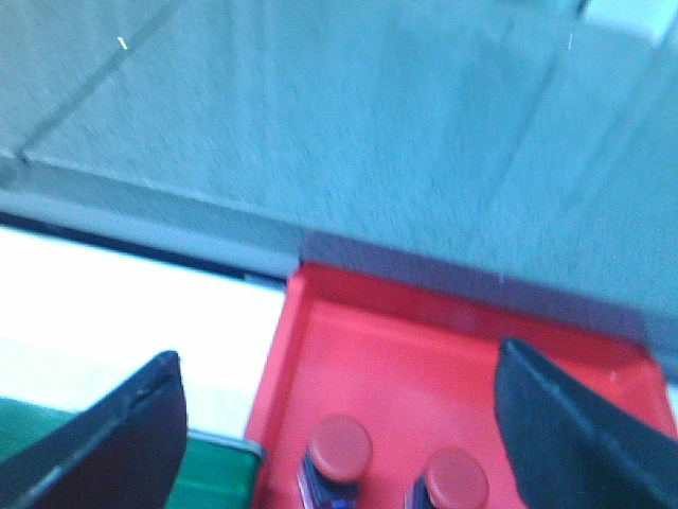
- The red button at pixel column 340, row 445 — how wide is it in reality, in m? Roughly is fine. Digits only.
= 0.04
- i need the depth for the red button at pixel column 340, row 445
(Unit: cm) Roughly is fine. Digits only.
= 31
